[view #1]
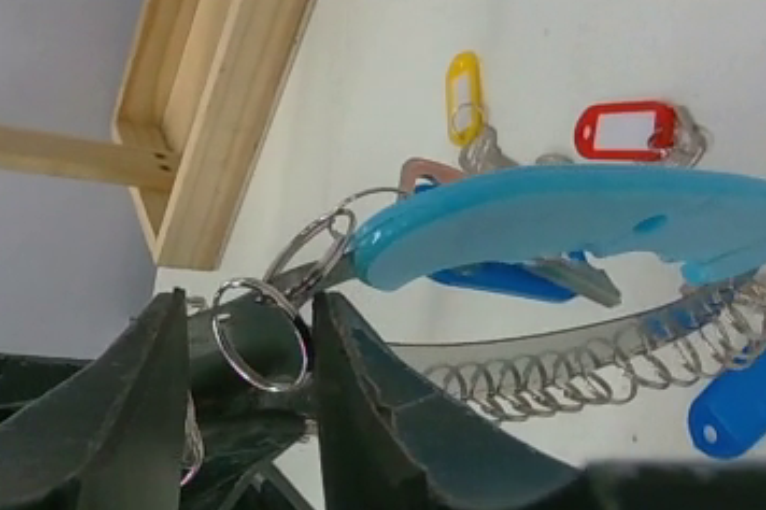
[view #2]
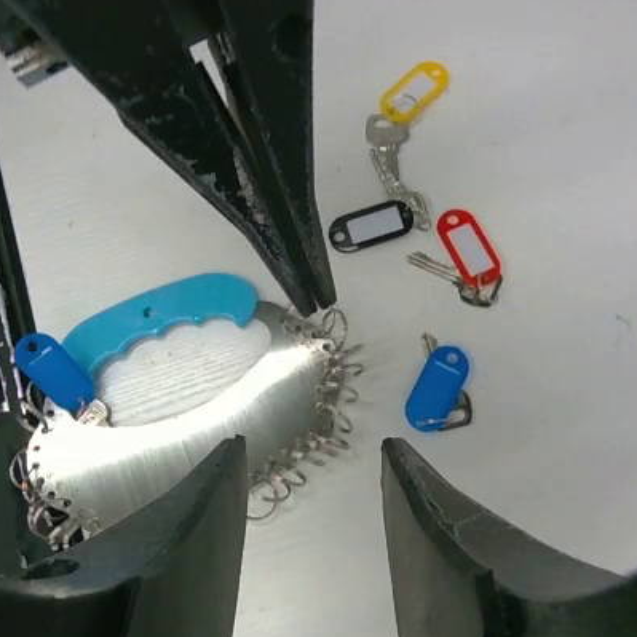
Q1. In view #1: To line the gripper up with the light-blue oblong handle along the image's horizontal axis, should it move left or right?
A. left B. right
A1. B

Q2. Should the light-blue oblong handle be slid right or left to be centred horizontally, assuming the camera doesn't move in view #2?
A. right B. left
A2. A

